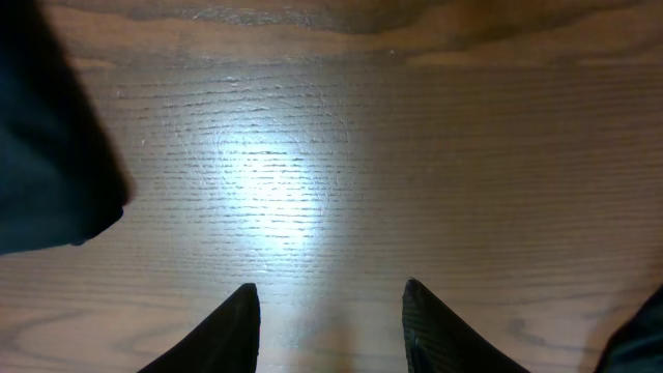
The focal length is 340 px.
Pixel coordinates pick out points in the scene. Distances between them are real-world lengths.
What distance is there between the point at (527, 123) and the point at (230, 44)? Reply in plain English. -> I'd say 149 mm.
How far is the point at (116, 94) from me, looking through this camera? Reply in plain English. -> 166 mm or so.
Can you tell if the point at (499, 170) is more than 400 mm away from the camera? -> No.
